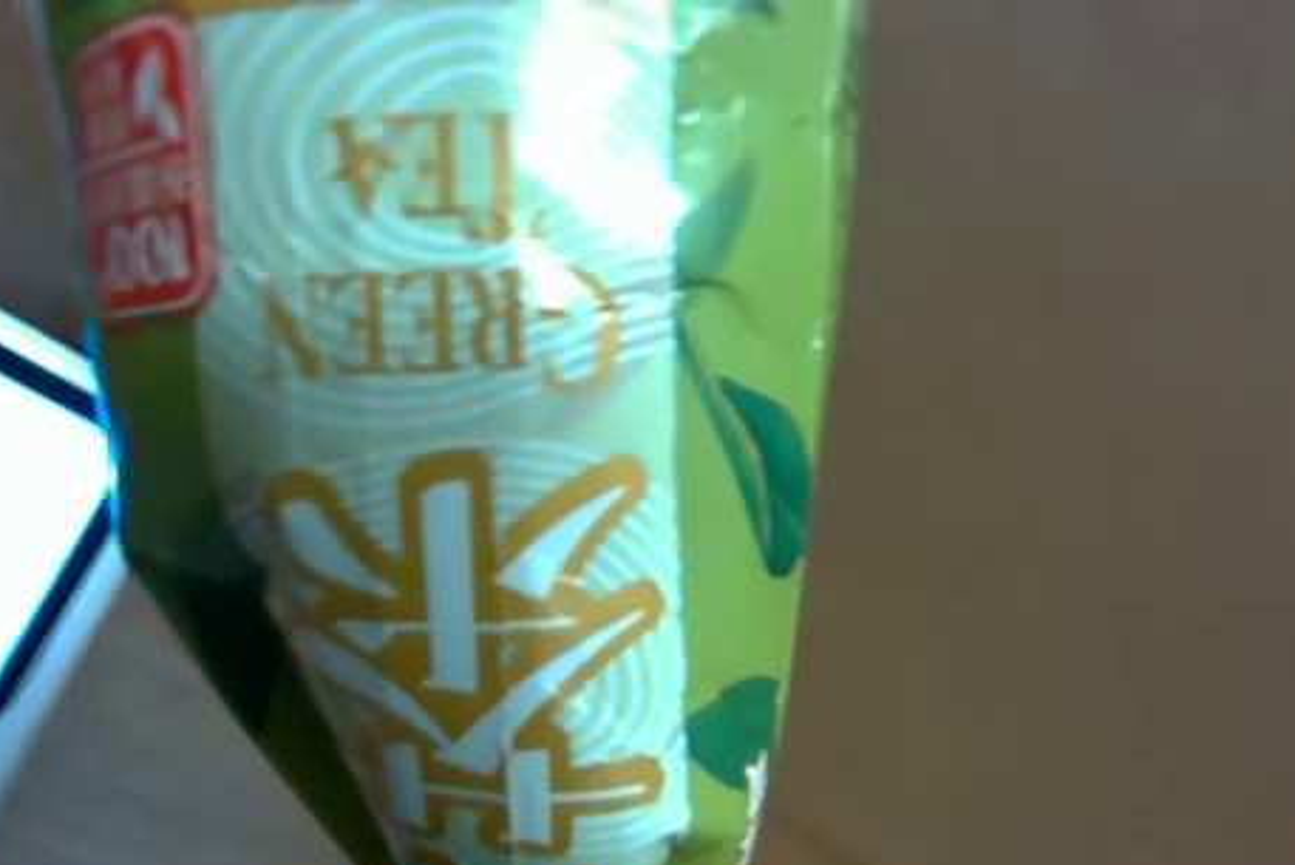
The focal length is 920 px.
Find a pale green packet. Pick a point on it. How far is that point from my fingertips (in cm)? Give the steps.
Where the fingertips would meet: at (553, 844), depth ≈ 9.5 cm
Pale green packet: at (466, 214), depth ≈ 5.6 cm
Forward = object depth - fingertip depth = 5.6 - 9.5 = -3.9 cm
Right of the fingertips ≈ -0.5 cm
Down from the fingertips ≈ -5.3 cm
Straight-line distance = √(forward² + right² + down²) = √((-3.9)² + (-0.5)² + (-5.3)²) = 6.6 cm
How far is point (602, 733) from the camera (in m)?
0.062
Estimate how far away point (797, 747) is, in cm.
41.1
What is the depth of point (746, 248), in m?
0.063
